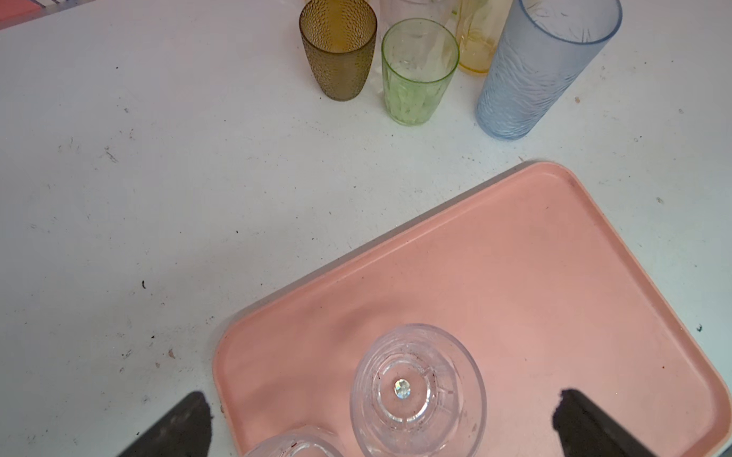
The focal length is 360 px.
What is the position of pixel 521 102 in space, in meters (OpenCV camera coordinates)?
(0.145, -0.110, 0.321)

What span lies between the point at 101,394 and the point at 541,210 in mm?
420

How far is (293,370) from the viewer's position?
12.19 inches

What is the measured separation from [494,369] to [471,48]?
0.304 metres

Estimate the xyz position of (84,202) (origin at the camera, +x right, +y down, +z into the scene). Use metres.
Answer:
(-0.269, -0.025, 0.357)

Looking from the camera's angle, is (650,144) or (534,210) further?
(650,144)

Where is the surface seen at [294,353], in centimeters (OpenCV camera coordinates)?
(-6.0, 9.9, 31.3)

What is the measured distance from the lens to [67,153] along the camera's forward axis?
37.3 centimetres

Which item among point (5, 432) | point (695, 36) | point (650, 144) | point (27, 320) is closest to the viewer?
point (5, 432)

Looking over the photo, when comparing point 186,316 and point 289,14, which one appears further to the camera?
point 289,14

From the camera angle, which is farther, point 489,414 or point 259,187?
point 259,187

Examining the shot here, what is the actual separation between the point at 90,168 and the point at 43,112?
88mm

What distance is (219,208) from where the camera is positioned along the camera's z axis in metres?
0.356

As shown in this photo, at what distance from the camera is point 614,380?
30.9 cm

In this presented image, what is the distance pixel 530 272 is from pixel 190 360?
312 millimetres

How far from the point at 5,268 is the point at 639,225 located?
60.4 cm

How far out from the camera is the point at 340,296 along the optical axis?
328 mm

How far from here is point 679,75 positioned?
0.417m

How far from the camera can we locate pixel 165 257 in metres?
0.341

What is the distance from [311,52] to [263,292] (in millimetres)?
210

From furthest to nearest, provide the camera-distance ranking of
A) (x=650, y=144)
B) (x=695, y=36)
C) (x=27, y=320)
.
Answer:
(x=695, y=36), (x=650, y=144), (x=27, y=320)

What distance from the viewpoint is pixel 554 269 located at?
0.338 m

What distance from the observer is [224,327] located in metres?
0.323
